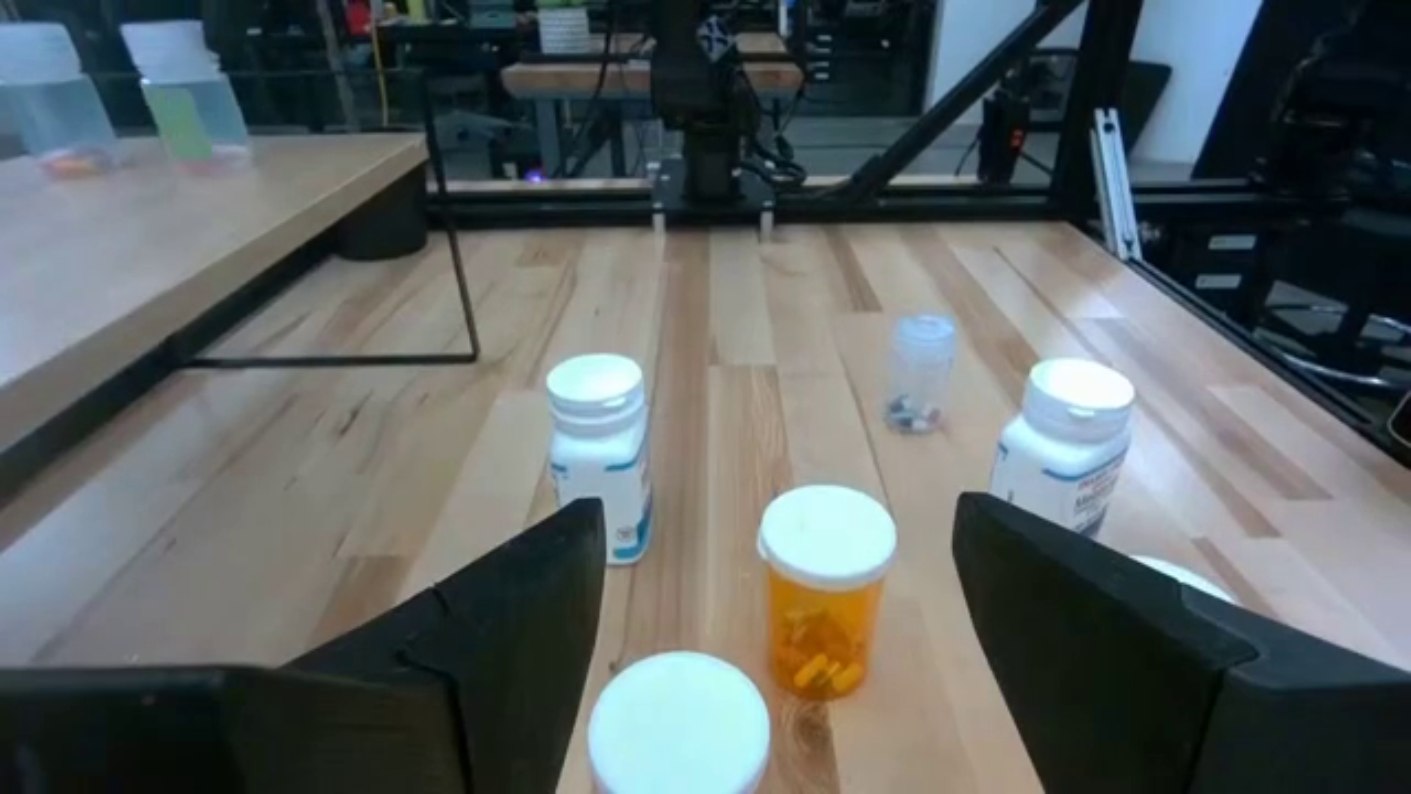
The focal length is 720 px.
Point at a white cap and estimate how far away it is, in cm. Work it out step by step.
Location: (677, 726)
Edge pixels: (589, 722), (768, 722)
Size in pixels = 768 - 589 = 179 px
Physical size ~ 4.4 cm
Depth = focal length * physical size / size in pixels = 720 * 4.4 / 179 = 17.7 cm
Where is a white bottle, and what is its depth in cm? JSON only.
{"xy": [1065, 440], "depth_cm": 27.5}
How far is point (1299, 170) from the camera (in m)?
0.70
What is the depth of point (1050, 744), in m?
0.08
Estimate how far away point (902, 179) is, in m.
0.76
